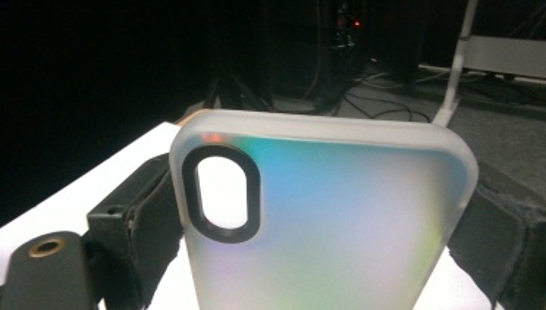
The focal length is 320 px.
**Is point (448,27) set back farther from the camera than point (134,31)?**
Yep.

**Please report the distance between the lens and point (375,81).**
Around 1.98 m.

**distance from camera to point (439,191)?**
Around 0.07 m.

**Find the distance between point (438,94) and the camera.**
Around 1.78 m.

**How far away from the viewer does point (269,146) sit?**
Around 0.07 m.

